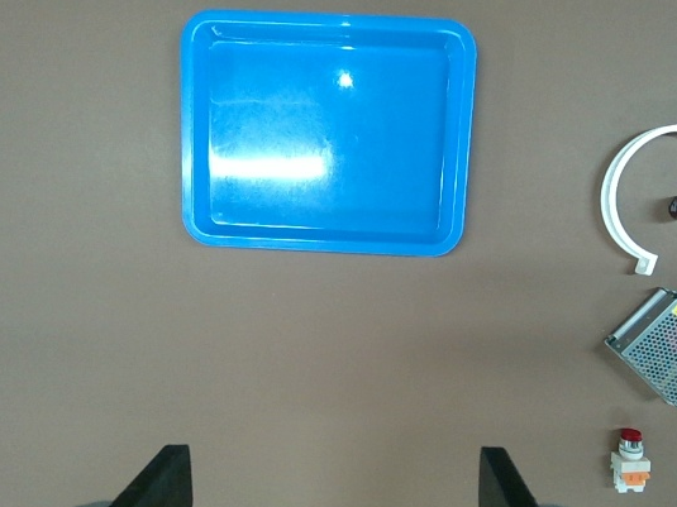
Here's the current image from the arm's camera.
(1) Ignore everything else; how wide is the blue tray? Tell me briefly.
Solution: The estimated width of the blue tray is 33.2 centimetres.
